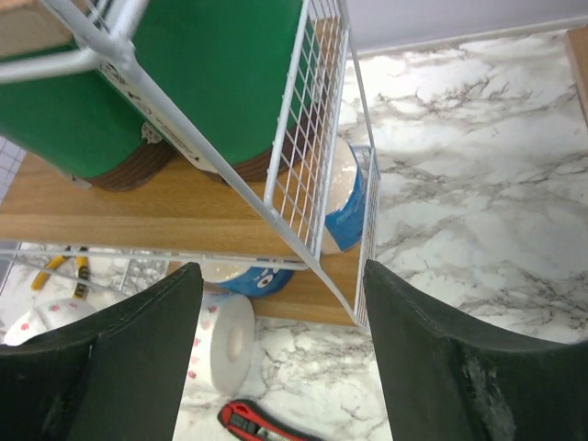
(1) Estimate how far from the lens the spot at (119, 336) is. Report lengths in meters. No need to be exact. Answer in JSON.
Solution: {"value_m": 0.08}
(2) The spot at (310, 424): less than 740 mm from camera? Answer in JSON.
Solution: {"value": true}
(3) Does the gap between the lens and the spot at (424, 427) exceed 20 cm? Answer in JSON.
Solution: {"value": false}
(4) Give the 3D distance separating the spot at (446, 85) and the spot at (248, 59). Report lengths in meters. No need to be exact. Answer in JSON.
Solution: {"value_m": 0.44}
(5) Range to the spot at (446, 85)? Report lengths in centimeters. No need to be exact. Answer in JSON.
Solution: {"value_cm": 51}
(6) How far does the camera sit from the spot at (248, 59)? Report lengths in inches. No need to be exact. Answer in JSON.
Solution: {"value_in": 6}
